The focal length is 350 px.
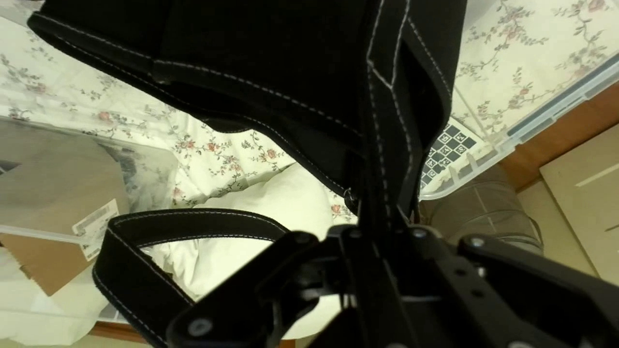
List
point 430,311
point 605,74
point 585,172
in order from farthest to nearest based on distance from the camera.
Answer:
point 585,172 → point 605,74 → point 430,311

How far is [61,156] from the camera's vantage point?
69.8cm

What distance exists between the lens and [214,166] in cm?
75.2

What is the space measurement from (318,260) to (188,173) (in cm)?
71.6

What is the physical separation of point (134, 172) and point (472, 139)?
27.21 inches

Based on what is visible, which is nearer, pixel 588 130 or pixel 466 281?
pixel 466 281

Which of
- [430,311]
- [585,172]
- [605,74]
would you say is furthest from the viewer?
[585,172]

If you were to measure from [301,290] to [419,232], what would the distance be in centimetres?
4.7

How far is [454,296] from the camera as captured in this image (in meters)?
0.089

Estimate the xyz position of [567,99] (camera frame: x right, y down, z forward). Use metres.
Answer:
(0.450, -0.135, 0.624)

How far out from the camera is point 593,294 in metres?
0.095

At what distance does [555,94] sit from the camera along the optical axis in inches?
24.63

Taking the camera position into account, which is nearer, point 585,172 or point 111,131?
point 111,131

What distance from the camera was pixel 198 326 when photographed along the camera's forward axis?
8.5cm

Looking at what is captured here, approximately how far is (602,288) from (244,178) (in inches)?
28.12

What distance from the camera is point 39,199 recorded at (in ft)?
2.117

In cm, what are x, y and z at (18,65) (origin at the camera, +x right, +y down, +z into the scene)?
(-49.3, -18.7, 59.7)

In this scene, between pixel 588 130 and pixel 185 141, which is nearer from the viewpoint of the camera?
pixel 185 141

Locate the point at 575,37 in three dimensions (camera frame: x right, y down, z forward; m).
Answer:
(0.406, -0.214, 0.547)

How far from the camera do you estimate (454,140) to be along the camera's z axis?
692 mm

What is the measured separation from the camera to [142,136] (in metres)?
0.704

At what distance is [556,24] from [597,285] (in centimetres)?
58.4

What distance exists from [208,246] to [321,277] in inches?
26.95
